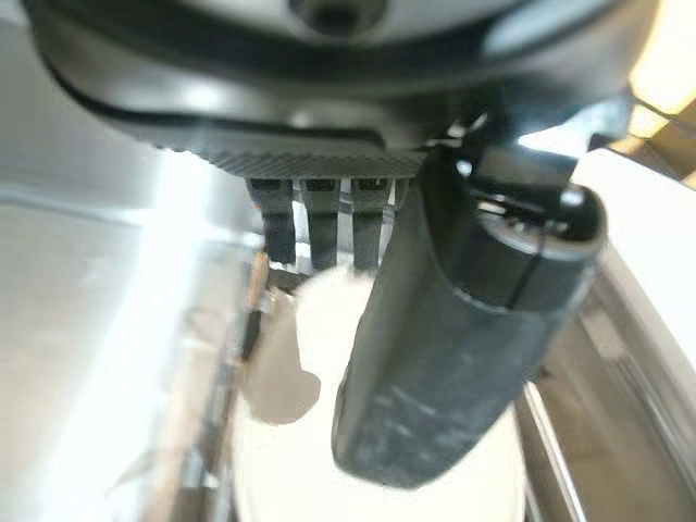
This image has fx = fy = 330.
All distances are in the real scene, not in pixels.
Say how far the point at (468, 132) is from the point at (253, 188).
82 mm
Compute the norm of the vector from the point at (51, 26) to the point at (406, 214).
55 mm
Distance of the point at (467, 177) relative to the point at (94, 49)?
54 mm
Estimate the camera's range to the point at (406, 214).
58 mm
